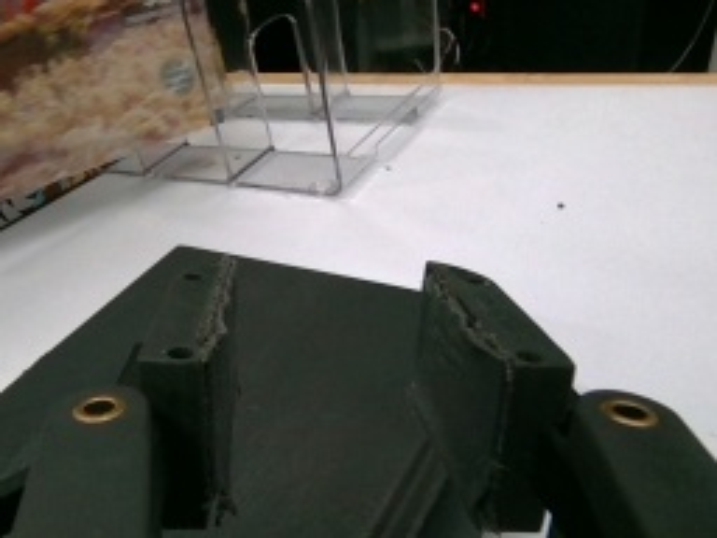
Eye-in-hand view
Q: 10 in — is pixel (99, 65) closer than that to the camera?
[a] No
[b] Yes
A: [a]
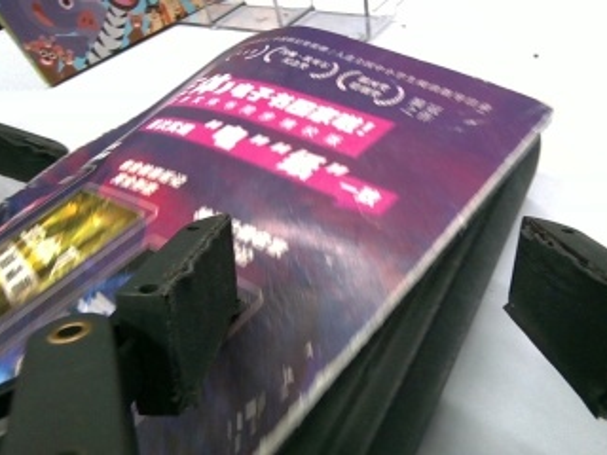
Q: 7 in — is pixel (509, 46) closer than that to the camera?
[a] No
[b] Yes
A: [a]
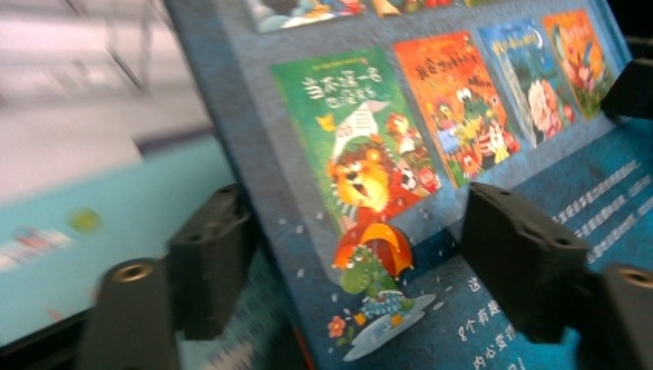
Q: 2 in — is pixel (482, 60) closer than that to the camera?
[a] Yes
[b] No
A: [b]
